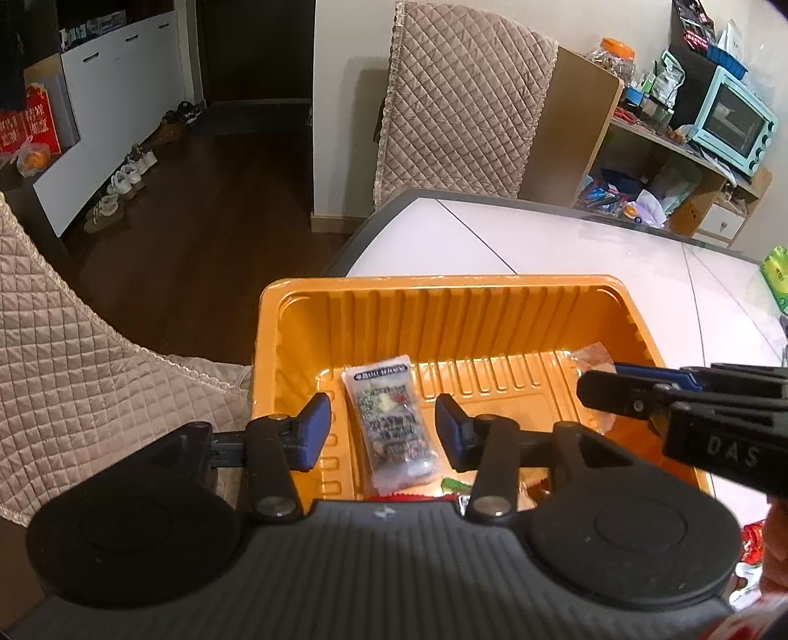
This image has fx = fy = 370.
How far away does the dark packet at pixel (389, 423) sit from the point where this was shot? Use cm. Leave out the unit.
21.7
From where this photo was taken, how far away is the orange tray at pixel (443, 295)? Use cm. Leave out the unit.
23.6
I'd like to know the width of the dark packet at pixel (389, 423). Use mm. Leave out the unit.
38
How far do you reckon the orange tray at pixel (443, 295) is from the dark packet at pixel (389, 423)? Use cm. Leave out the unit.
8.8
